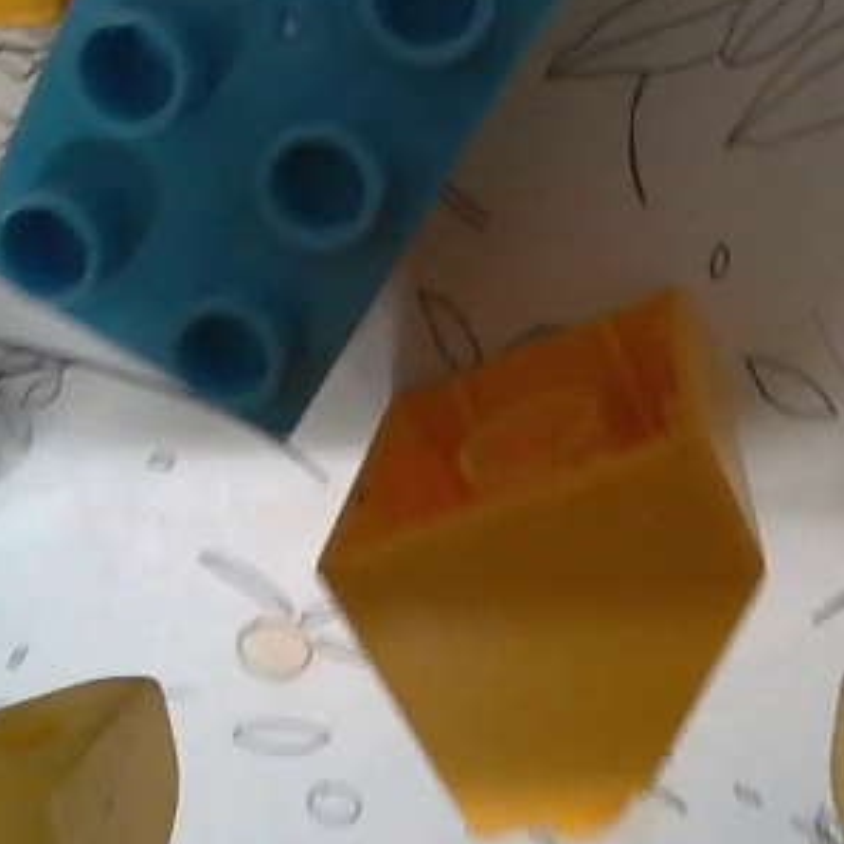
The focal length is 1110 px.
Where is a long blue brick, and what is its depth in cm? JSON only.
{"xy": [319, 18], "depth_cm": 8.0}
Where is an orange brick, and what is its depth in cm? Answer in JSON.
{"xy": [538, 589], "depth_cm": 8.2}
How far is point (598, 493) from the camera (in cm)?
7.9
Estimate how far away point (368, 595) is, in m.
0.08
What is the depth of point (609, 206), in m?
0.10
